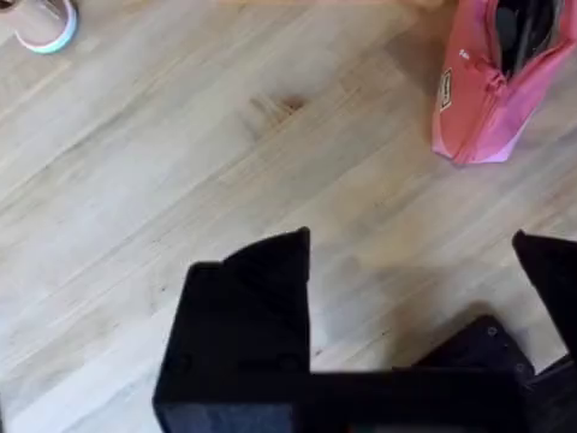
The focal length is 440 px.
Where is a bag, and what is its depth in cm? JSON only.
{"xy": [513, 40], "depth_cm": 43.4}
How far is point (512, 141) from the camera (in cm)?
42.1
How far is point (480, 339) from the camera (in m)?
0.414
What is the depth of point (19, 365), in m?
0.500
